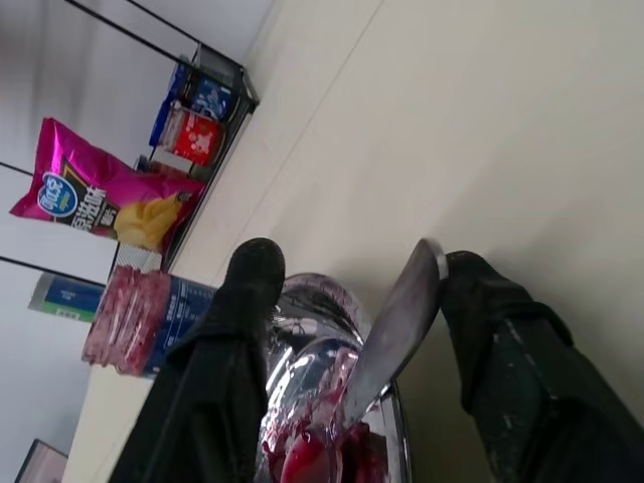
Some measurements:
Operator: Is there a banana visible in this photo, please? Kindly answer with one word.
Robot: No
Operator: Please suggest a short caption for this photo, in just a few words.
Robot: Robot gripper above a red-smeared metallic container
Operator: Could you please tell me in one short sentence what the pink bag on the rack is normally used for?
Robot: It is normally used to hold and store a snack such as chips.
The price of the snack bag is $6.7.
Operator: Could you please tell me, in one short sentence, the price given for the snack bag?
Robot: The snack bag's price is $6.7.
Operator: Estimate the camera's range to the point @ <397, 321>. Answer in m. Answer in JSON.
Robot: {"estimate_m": 0.082}
